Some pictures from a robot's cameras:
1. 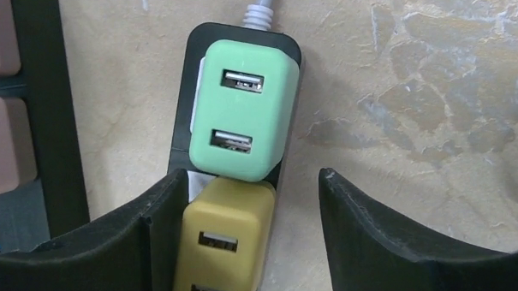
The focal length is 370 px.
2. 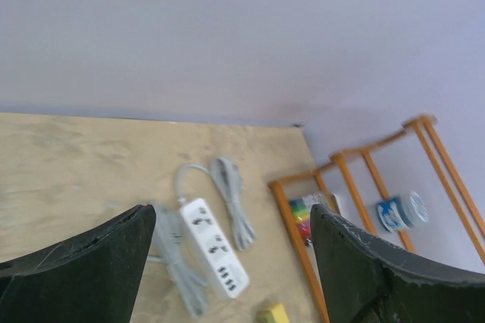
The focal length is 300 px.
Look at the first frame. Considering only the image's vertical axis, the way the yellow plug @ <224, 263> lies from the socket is down.
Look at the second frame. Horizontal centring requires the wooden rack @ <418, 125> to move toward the left.
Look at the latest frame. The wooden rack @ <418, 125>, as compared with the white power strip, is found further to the right in the image.
